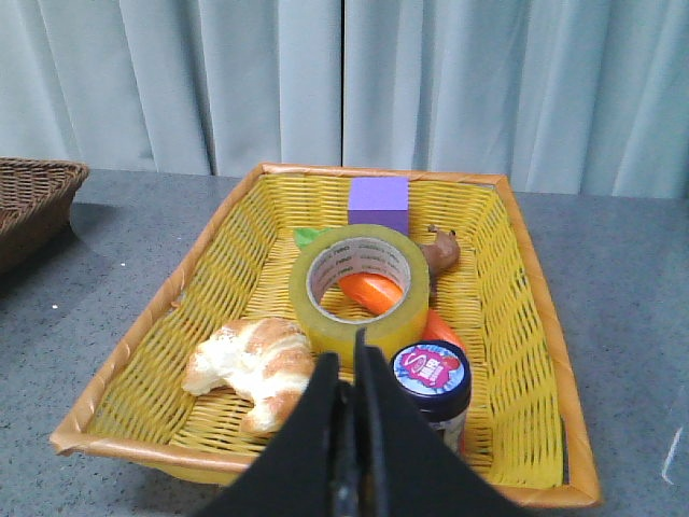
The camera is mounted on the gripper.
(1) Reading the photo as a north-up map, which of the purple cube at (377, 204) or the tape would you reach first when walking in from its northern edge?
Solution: the purple cube
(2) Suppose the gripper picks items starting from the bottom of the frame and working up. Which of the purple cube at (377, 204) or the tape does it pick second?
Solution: the purple cube
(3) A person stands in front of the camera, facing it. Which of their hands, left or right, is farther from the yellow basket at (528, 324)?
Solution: right
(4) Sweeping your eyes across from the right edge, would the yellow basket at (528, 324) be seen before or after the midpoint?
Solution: before
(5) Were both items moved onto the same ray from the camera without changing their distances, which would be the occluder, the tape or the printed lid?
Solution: the printed lid
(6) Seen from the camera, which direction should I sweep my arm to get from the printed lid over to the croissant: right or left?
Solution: left
